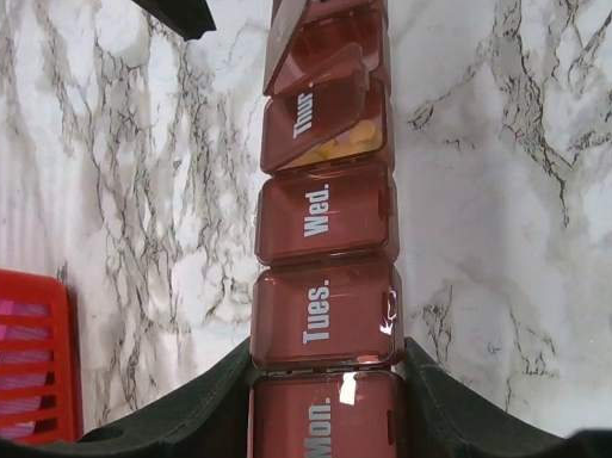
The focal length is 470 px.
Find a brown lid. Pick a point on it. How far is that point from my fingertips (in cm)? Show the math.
Where the fingertips would meet: pixel (332, 349), depth ~ 14.9 cm
Brown lid: pixel (323, 105), depth ~ 12.6 cm
Forward = object depth - fingertip depth = 12.6 - 14.9 = -2.3 cm
Right of the fingertips ~ -0.1 cm
Down from the fingertips ~ -6.9 cm
Distance = sqrt(forward**2 + right**2 + down**2) = sqrt((-2.3)**2 + (-0.1)**2 + (-6.9)**2) = 7.3 cm
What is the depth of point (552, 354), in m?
0.189
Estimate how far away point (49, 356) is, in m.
0.293
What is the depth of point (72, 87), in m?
0.321
